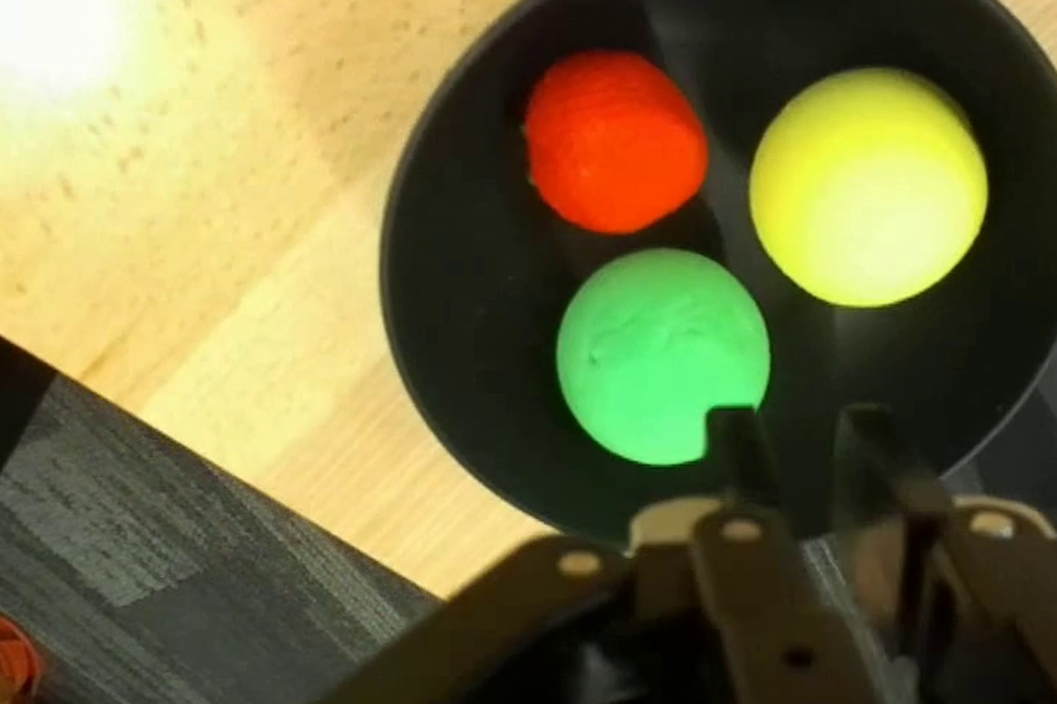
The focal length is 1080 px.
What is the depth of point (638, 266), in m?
0.281
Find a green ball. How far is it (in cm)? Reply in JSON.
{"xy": [660, 356], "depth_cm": 27.3}
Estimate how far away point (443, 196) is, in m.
0.253
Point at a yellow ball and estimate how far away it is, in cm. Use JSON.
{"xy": [869, 188], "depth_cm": 25.3}
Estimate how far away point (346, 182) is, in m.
0.302
